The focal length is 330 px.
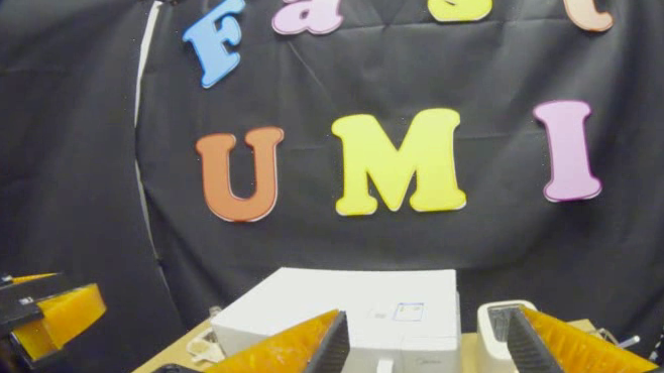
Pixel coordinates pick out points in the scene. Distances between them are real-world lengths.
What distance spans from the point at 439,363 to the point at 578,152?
72.9 cm

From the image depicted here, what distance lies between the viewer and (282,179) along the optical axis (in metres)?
0.930

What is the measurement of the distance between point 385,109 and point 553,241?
2.101 feet

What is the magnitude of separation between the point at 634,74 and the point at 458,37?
569mm

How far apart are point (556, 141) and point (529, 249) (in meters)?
0.353

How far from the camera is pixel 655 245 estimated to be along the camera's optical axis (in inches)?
22.66

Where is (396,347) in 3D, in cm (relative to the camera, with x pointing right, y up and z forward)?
(7.3, -24.4, 37.6)

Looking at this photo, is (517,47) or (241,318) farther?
(517,47)

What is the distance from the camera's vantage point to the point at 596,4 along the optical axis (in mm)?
603

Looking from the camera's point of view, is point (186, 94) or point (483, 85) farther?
point (186, 94)

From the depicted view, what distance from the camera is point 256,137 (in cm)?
95.0

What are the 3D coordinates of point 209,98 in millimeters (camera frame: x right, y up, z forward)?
(-430, 327, 1002)

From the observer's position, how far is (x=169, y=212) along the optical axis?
1.061m

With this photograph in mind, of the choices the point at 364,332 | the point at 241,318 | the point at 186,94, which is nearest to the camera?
the point at 364,332

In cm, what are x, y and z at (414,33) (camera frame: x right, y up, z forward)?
(21.5, 51.5, 83.3)

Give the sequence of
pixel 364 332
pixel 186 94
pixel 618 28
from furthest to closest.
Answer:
1. pixel 186 94
2. pixel 618 28
3. pixel 364 332

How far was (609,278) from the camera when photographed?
0.646m

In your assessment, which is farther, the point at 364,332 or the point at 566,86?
the point at 566,86

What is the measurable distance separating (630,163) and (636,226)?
215 millimetres

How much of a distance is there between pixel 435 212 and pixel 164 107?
1.037 m

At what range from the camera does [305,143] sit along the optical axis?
0.914 metres

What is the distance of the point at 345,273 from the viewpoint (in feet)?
2.165

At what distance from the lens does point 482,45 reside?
0.772 meters
